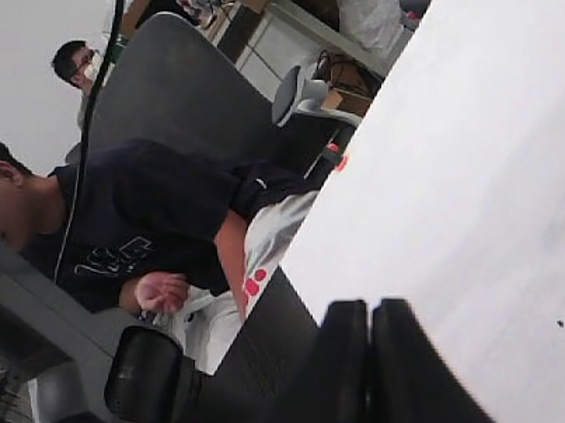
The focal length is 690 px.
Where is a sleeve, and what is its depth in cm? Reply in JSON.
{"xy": [170, 191], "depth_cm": 136.0}
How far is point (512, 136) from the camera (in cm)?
46.7
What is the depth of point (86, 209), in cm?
132.1
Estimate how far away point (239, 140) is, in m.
1.600
